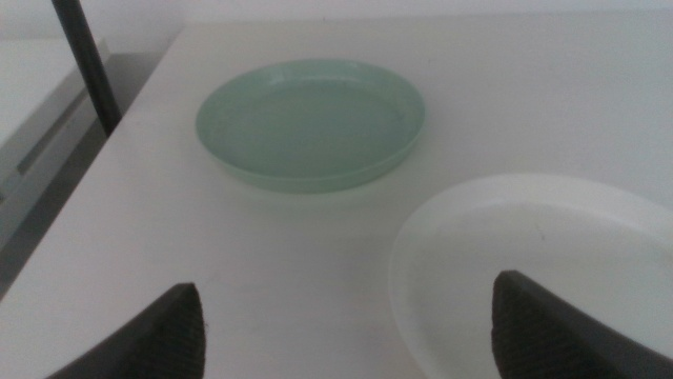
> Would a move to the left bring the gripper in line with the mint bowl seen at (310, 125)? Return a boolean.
True
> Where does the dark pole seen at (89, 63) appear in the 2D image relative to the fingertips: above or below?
In the 2D image, the dark pole seen at (89, 63) is above the fingertips.
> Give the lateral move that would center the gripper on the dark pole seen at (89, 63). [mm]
The left/right displacement of the dark pole seen at (89, 63) relative to the tool tip is 206 millimeters to the left.
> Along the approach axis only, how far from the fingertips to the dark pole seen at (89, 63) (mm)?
The fingertips would come level with the dark pole seen at (89, 63) after a forward move of 304 millimeters.
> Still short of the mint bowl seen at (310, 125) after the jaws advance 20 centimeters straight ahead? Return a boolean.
True
